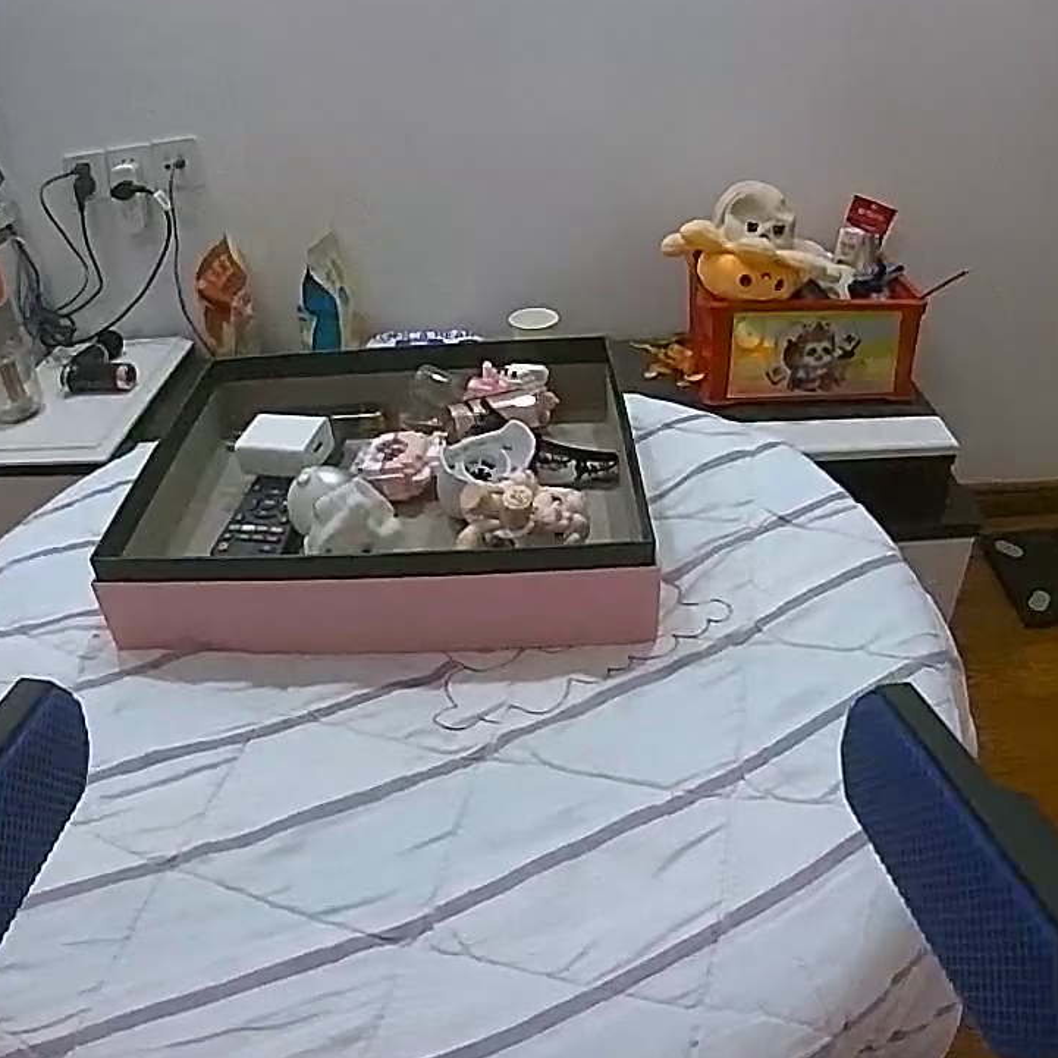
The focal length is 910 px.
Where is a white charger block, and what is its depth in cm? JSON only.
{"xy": [275, 445], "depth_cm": 54.1}
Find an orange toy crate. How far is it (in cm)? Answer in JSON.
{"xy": [829, 347], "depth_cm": 119.4}
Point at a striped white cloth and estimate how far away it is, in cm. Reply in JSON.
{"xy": [430, 982], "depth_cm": 28.0}
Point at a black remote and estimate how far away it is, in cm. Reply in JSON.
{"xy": [258, 526], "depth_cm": 51.6}
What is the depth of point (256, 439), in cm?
54.7
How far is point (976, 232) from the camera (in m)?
1.322
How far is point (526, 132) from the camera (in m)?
1.319
